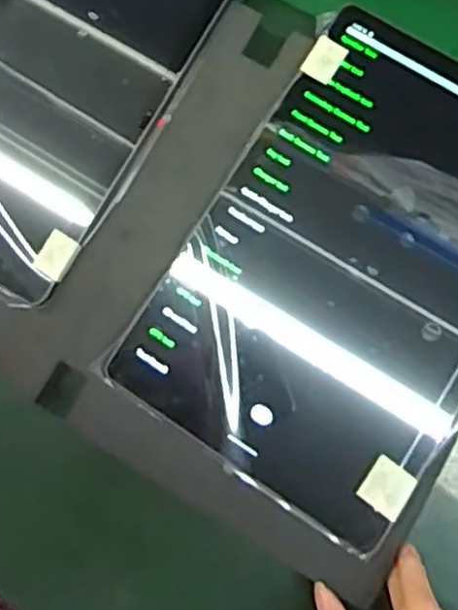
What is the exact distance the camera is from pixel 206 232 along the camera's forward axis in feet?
1.287

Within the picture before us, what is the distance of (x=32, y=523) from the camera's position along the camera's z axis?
41.8 centimetres

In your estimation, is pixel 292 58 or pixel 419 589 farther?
pixel 292 58

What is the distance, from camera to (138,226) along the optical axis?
0.396 meters

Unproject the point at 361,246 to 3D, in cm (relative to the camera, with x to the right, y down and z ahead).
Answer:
(7.3, -3.3, 39.0)

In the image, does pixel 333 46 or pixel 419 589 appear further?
pixel 333 46

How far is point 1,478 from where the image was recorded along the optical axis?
0.420m

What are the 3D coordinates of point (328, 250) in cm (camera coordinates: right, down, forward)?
(5.5, -3.1, 39.0)

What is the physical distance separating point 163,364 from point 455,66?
23.6cm

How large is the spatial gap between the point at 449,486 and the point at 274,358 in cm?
12.4

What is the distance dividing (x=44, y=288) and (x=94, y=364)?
0.051 metres

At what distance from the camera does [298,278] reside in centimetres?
39.1

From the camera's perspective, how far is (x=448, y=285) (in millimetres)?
390

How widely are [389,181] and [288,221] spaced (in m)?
0.061

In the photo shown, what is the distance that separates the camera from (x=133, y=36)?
0.411 m

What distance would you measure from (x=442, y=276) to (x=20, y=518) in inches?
10.85

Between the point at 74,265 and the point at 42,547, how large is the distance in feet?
0.531

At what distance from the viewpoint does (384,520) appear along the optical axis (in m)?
0.379

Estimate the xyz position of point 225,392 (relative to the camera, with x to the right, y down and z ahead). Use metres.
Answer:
(-0.002, 0.045, 0.385)

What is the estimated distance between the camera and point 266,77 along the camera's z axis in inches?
15.91
